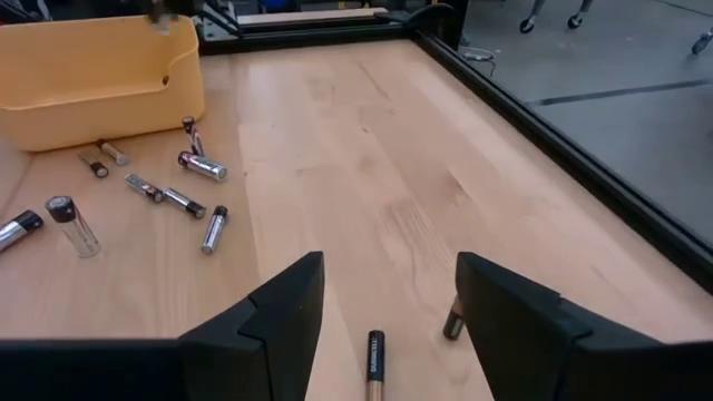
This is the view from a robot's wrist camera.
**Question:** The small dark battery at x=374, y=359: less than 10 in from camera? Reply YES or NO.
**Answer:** YES.

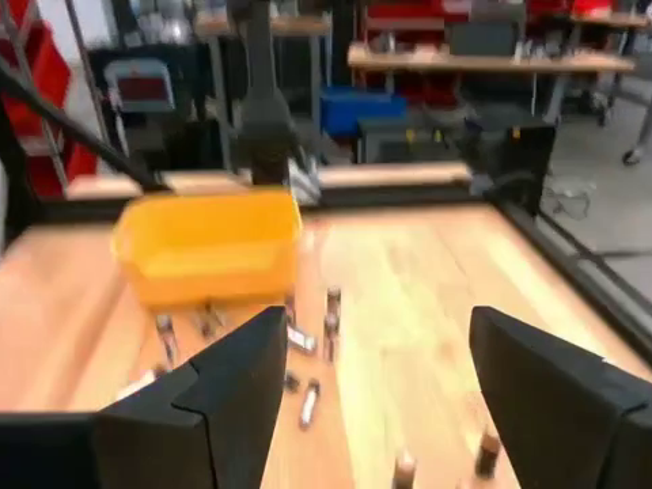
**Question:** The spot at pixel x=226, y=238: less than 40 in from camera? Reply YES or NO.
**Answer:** YES.

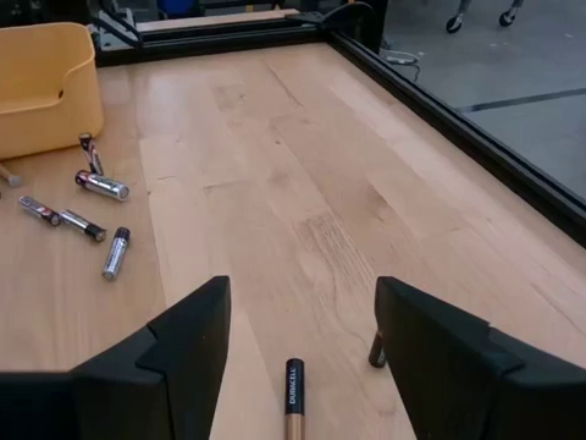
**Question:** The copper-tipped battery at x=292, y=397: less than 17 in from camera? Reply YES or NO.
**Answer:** YES.

